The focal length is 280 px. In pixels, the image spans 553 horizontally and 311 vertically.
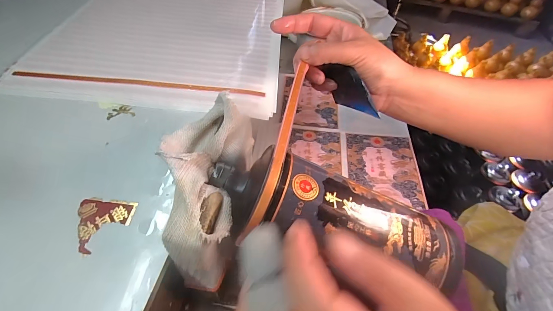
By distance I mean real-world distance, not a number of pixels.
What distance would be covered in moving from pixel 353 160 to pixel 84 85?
1.102 ft

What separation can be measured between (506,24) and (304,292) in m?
2.485

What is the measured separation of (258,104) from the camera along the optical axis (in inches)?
11.40

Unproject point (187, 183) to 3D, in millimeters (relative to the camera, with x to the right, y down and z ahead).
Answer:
(-59, 18, 188)

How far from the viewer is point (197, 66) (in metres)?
0.561

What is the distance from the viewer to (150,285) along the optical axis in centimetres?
17.3

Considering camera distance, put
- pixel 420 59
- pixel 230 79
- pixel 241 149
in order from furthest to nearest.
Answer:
pixel 420 59
pixel 230 79
pixel 241 149

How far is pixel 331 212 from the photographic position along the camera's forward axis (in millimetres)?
196

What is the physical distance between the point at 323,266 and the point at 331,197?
67 millimetres

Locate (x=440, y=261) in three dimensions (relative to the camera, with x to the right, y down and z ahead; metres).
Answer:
(0.121, 0.078, 0.209)

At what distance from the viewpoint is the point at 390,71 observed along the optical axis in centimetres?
28.4

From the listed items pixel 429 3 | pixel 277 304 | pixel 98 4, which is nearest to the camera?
pixel 277 304

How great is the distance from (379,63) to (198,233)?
0.231 metres

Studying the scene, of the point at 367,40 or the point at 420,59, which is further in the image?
the point at 420,59

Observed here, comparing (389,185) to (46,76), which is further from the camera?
(389,185)

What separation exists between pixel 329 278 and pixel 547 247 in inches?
7.99

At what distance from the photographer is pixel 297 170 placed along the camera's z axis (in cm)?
21.6

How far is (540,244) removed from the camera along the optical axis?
226mm

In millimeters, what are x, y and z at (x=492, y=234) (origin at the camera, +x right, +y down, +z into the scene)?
(294, 109, 388)

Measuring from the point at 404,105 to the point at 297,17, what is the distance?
0.495ft

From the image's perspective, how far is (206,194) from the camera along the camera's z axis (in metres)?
0.193

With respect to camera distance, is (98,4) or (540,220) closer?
(540,220)

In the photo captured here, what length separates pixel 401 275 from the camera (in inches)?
6.06
